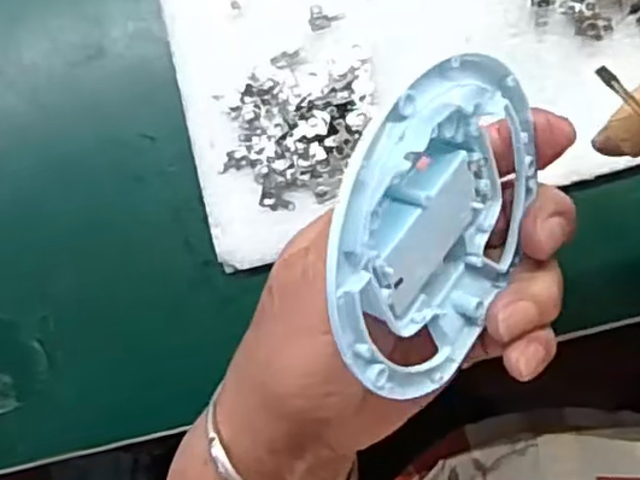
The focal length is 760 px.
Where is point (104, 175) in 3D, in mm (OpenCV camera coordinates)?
(-101, -30, 362)

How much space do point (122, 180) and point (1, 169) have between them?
0.064m

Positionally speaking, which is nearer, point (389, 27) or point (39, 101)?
point (389, 27)

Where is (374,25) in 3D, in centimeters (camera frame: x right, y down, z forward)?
(2.4, -9.3, 33.0)

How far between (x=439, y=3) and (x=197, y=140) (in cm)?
12.2

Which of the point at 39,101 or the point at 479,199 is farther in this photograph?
the point at 39,101

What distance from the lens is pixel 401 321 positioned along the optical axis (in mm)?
235

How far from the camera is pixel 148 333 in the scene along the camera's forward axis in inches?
13.63

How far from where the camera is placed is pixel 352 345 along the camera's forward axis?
21.0cm

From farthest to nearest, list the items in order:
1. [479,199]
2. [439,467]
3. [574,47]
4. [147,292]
[439,467] > [147,292] > [574,47] > [479,199]

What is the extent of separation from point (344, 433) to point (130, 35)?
21.3 cm

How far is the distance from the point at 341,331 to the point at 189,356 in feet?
0.498

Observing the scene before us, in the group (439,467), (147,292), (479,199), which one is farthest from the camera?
(439,467)

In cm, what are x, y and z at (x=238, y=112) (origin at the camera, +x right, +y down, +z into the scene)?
(-3.6, -5.6, 33.9)

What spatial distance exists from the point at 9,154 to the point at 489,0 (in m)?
0.236

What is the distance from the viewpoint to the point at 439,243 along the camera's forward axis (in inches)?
9.57

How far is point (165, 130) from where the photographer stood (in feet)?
1.166

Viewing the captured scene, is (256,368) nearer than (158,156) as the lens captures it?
Yes

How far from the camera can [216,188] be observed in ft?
1.127

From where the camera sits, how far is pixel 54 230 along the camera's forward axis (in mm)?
367

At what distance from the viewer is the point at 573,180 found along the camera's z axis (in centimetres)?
31.6

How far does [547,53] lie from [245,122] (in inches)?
5.26

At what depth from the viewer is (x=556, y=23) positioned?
12.43 inches
